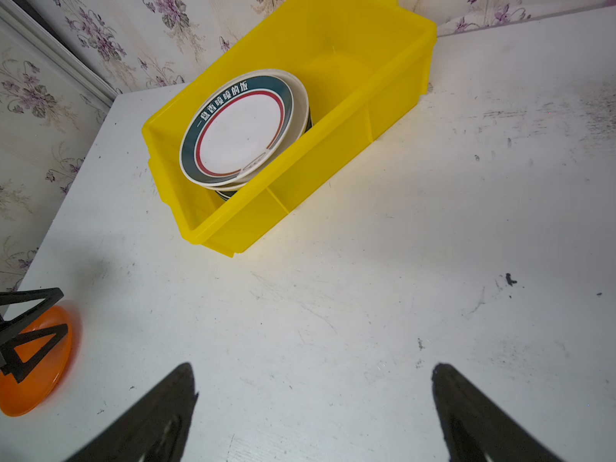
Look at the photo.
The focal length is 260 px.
Okay, point (38, 438) versus point (593, 412): which one's closer to the camera? point (593, 412)
Next, the distance between point (593, 412) and point (38, 438). 66.7 cm
Which object has the greater depth, point (496, 414) or point (34, 437)? point (34, 437)
Depth comparison between point (582, 430) and point (573, 183): which is farther? point (573, 183)
Work out how far point (84, 414) is from the camera's viewpoint. 37.1 cm
How far from point (573, 183) is point (34, 437)? 76.8 cm
